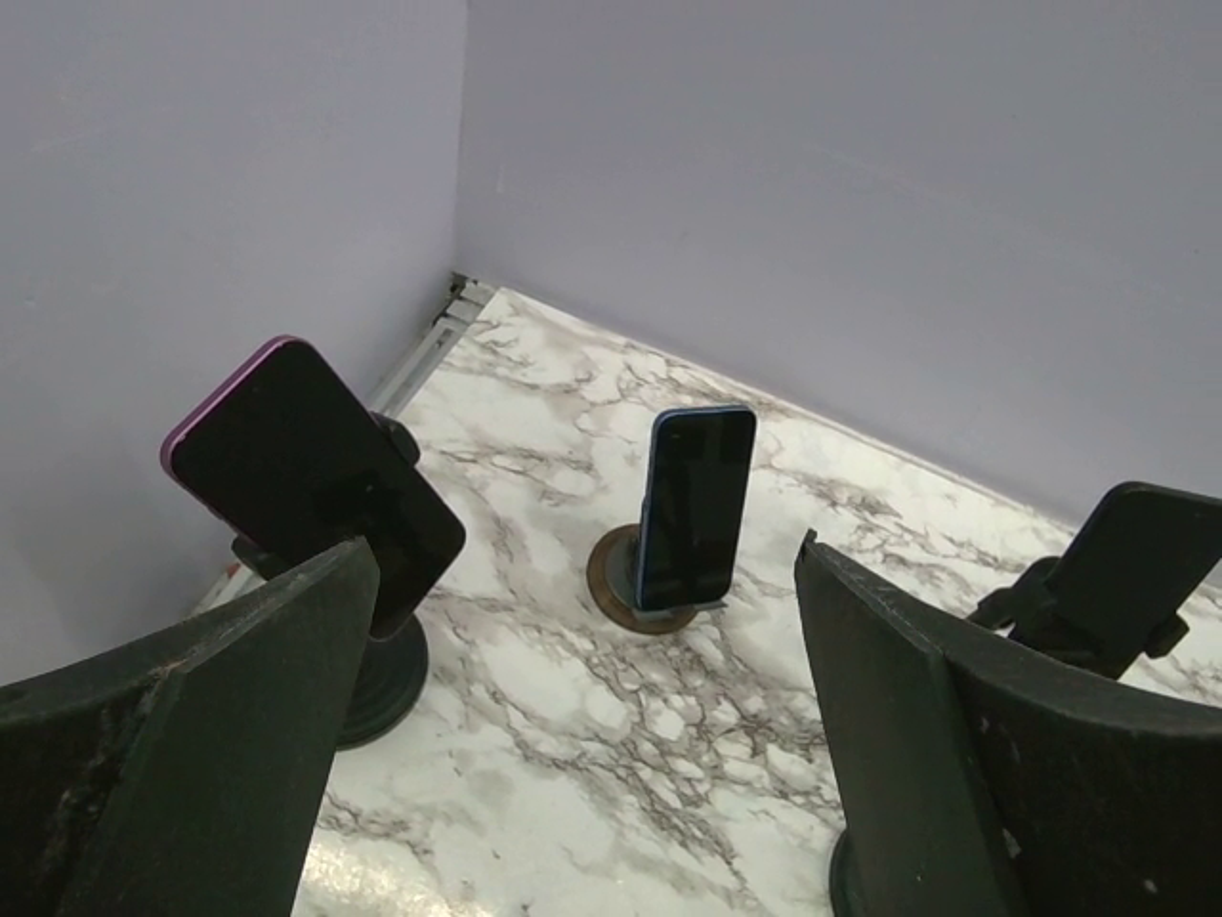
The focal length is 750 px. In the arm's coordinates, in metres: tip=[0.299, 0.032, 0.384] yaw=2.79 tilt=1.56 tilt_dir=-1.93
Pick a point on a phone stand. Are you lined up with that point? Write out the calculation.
Phone stand: at (613, 558)
Where the gripper would land if lowered straight down: (457, 895)
Gap right in the image: about 0.086 m
Gap up in the image: about 0.227 m
Image right, in the arm's axes = (cos(yaw), sin(yaw)) = (cos(2.79), sin(2.79)) = (-0.939, 0.344)
Image up, in the arm's axes = (-sin(yaw), cos(yaw)) = (-0.344, -0.939)
Move = gap right * image right + gap up * image up = 0.086 * (-0.939, 0.344) + 0.227 * (-0.344, -0.939) = (-0.159, -0.184) m
Goal = tip + move = (0.299, 0.032) + (-0.159, -0.184) = (0.140, -0.152) m
Distance to move = sqrt((-0.159)^2 + (-0.184)^2) = 0.243 m
Lined up (within 0.02 m)? 0.243 >= 0.02, so no
